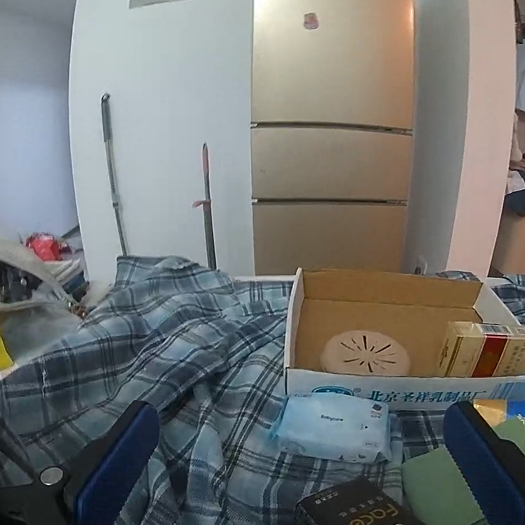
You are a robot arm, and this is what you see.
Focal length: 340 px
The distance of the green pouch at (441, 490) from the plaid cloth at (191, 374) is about 20.2 cm.
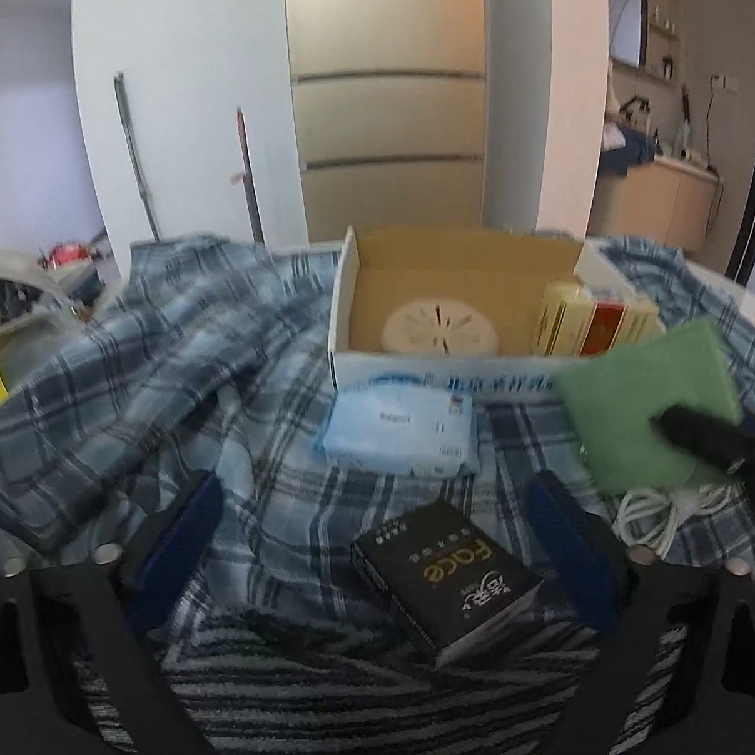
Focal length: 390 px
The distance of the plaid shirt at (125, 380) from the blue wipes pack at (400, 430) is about 19.1 cm.
